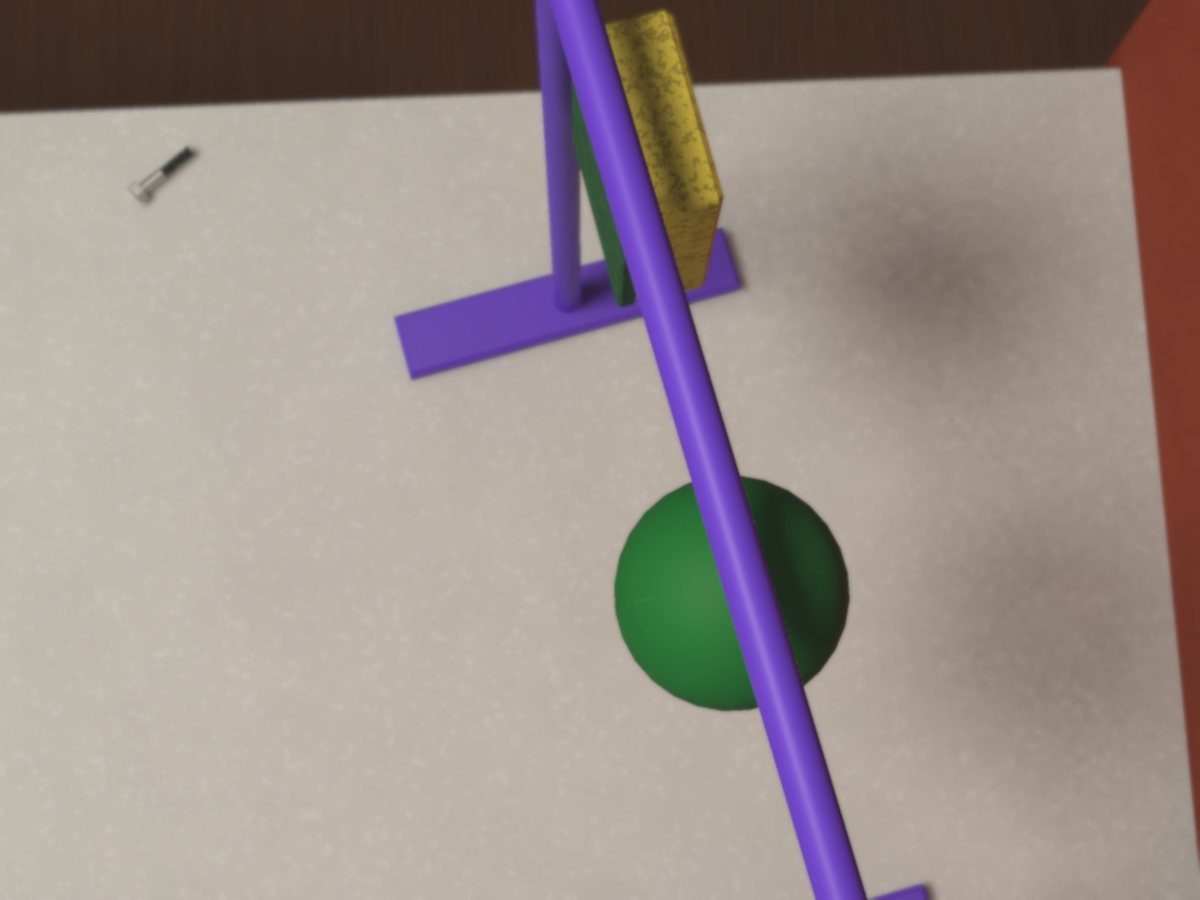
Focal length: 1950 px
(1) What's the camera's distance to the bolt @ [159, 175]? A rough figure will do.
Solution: 92 centimetres.
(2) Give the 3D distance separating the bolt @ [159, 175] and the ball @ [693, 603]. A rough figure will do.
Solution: 49 centimetres.
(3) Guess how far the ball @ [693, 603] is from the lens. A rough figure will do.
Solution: 52 centimetres.
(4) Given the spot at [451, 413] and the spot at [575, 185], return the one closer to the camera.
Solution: The spot at [575, 185].
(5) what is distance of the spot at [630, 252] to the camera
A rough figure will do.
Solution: 51 centimetres.
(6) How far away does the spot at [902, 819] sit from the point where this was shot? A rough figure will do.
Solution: 88 centimetres.
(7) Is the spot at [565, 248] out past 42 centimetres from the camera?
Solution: Yes.
